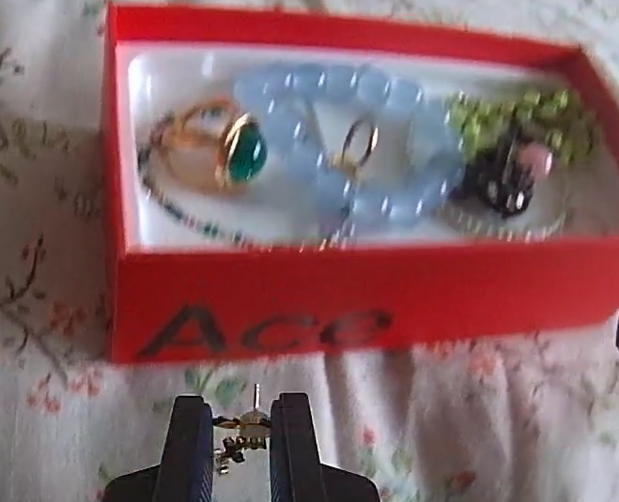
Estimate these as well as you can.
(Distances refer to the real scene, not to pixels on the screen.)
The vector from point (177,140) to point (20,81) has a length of 8.5 cm.
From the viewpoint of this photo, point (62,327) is 18.7 cm away.
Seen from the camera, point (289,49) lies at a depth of 21.8 cm.
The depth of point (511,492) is 19.4 cm.
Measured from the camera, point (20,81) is 22.8 cm away.
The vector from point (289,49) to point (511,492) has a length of 15.5 cm.
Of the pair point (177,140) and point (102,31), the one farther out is point (102,31).
